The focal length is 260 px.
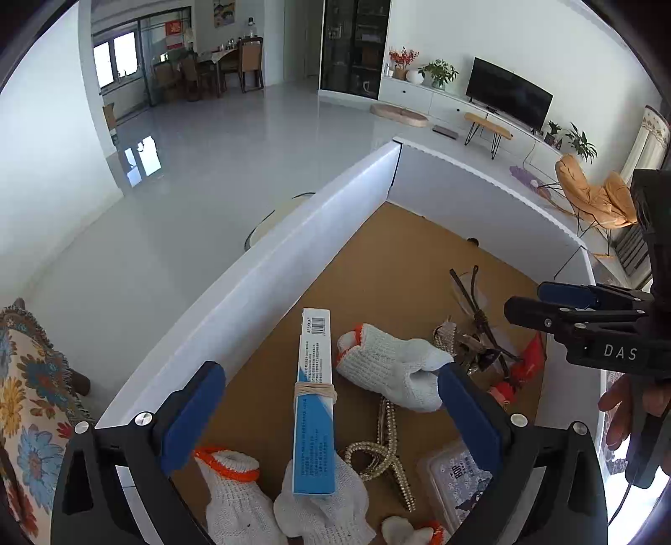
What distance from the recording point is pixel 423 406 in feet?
0.479

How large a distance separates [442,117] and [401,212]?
259.1 cm

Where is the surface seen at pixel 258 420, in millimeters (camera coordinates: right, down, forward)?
(-53, 96, 171)

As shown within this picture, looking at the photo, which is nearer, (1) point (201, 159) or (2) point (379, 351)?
(2) point (379, 351)

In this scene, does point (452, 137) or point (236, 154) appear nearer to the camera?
point (236, 154)

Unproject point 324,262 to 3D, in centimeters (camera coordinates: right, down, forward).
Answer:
(-0.5, -2.9, 25.2)

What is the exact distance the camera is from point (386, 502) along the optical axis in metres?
0.138

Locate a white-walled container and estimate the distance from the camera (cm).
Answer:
[269,268], 18.2 cm

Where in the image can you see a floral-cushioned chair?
[29,398]

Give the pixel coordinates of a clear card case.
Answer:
(457,474)

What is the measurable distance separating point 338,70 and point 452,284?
3286mm

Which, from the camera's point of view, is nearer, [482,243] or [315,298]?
[315,298]

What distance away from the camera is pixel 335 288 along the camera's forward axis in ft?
0.803

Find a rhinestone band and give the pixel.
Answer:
(386, 445)

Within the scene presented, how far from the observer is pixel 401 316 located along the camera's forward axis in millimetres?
232

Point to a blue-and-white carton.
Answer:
(315, 403)

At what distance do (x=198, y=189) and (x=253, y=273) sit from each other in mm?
1104

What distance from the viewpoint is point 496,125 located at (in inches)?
67.53

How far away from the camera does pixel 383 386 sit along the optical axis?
0.523 ft

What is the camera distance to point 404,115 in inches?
74.68

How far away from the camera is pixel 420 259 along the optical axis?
27.5cm

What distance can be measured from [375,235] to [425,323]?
0.119 meters
